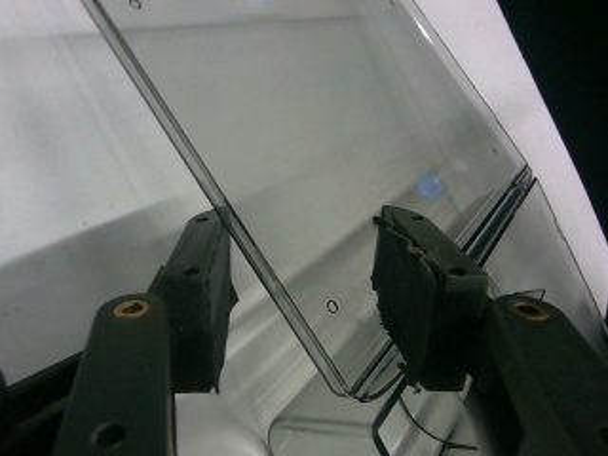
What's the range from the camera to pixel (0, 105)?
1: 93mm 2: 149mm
1: 93mm
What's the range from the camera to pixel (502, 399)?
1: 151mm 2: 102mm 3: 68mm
3: 68mm
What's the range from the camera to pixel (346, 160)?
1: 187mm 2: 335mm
1: 187mm
